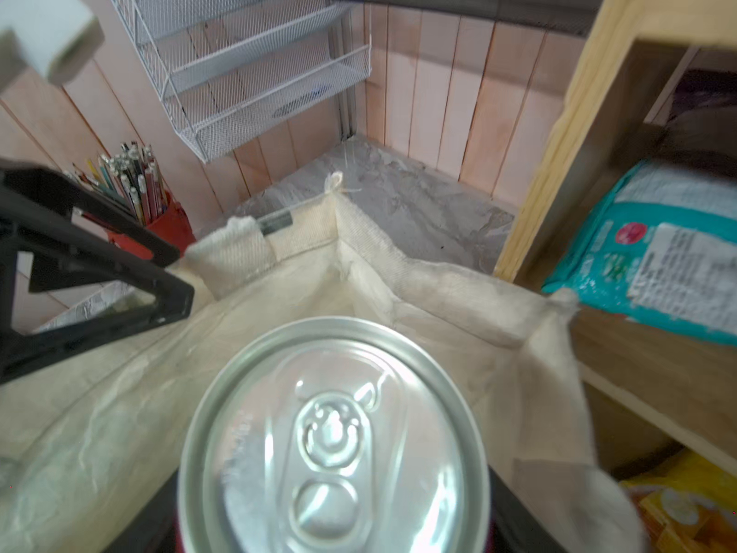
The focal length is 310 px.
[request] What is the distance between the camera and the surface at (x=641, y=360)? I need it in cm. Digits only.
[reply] 19.0
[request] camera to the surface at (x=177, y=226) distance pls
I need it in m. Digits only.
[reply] 0.401
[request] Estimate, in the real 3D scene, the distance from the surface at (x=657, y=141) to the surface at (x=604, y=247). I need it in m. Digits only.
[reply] 0.159
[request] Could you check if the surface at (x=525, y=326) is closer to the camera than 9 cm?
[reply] no
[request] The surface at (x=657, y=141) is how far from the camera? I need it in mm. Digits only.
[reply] 283
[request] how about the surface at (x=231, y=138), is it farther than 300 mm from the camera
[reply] yes
